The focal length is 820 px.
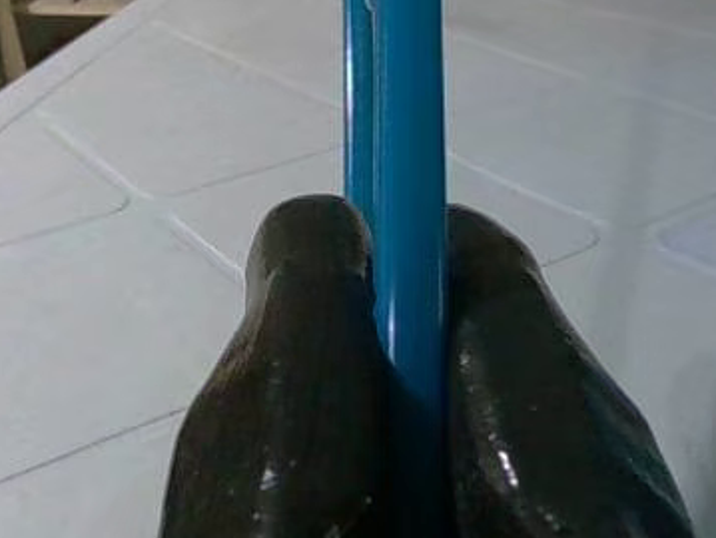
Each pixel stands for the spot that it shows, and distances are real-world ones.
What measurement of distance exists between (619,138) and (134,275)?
0.214 metres

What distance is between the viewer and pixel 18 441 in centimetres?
20.8

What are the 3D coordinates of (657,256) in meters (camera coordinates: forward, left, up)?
(0.272, -0.100, 0.005)

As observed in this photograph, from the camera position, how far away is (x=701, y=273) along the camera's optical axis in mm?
263

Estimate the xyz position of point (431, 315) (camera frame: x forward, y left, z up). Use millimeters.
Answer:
(71, -6, -4)

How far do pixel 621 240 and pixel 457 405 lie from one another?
231 millimetres

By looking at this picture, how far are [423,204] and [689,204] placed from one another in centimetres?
25.6

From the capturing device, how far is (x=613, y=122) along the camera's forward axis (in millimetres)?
365

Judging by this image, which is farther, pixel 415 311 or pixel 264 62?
pixel 264 62

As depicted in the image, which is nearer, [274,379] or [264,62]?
[274,379]

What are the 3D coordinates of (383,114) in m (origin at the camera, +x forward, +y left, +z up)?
(0.076, -0.002, 0.015)

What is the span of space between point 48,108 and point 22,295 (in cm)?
16.6

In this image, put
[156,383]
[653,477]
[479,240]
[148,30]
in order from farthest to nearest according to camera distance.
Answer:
[148,30] → [156,383] → [479,240] → [653,477]

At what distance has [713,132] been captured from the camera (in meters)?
0.355

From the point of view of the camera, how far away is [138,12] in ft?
1.750

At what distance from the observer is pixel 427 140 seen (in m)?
0.075

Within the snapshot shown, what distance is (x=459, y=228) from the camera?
0.083 meters

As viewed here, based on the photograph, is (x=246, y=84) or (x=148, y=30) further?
(x=148, y=30)

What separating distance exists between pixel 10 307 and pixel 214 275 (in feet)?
0.212

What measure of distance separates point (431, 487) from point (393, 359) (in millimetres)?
11

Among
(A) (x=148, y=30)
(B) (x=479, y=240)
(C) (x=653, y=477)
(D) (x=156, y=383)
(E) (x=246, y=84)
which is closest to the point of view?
(C) (x=653, y=477)

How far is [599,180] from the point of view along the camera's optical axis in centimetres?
31.8

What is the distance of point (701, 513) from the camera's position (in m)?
0.186
